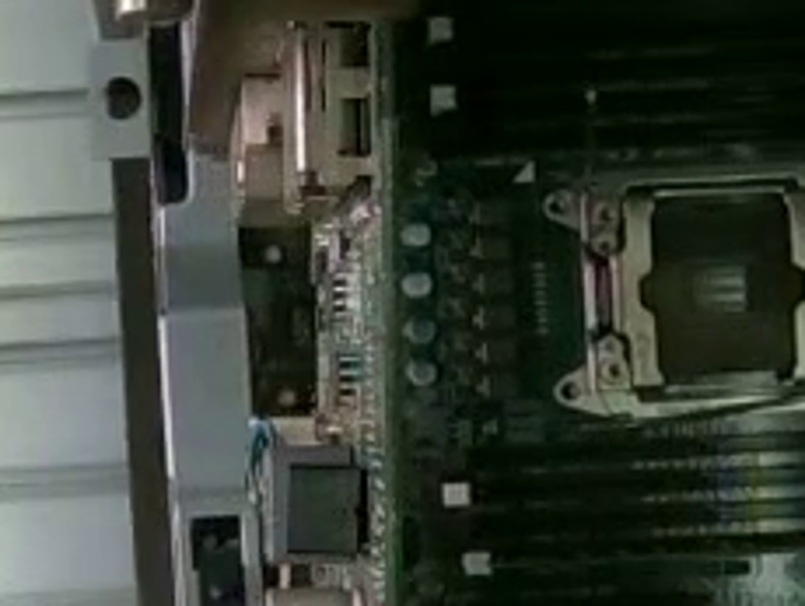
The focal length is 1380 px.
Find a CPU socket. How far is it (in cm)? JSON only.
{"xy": [719, 267], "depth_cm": 41.4}
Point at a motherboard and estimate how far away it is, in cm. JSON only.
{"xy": [782, 471], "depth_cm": 41.5}
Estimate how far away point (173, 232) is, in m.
0.283
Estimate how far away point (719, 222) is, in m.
0.414
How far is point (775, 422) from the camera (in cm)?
41.5
